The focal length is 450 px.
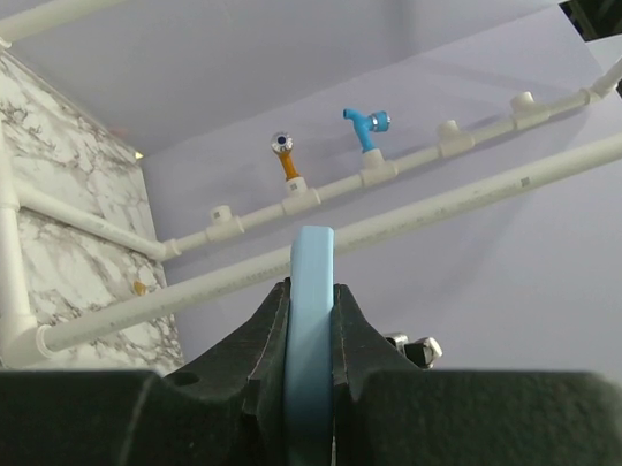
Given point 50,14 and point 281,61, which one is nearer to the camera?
point 50,14

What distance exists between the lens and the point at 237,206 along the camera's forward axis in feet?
3.013

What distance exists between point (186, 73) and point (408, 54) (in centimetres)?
44.5

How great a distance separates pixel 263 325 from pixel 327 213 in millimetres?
775

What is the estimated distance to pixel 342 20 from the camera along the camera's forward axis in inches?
30.74

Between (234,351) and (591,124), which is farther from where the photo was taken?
(591,124)

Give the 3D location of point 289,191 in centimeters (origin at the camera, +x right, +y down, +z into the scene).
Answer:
(-3.8, -7.6, 82.8)

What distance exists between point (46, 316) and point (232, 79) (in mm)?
518

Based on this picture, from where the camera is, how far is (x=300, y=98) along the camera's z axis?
0.953m

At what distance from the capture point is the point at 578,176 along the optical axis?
0.796 metres

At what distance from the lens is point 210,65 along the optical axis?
793 mm

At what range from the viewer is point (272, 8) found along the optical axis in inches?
28.09

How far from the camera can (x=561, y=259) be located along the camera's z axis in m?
0.770

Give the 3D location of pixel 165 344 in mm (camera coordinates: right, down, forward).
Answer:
(-247, 190, 778)

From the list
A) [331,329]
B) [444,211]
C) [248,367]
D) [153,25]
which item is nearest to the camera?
[248,367]

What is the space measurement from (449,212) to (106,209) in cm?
57.0

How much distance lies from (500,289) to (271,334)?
769 millimetres

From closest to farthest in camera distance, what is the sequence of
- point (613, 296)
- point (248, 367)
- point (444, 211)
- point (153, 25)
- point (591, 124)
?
point (248, 367)
point (444, 211)
point (153, 25)
point (613, 296)
point (591, 124)

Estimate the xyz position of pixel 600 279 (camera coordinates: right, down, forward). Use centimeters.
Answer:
(50.1, 8.0, 74.9)

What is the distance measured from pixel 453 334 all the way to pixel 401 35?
0.570m

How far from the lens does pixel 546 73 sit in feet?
2.820

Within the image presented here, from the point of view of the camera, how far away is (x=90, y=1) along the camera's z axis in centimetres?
54.2
